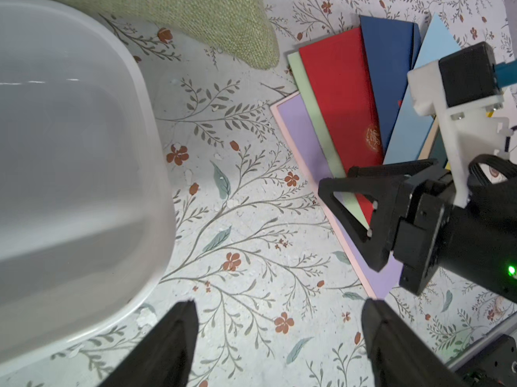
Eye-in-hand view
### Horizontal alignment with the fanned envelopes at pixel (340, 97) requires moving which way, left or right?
Right.

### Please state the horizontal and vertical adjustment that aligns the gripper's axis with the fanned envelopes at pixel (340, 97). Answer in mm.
56 mm to the right; 25 mm up.

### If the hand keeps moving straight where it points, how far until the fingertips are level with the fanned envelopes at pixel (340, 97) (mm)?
Approximately 215 mm.

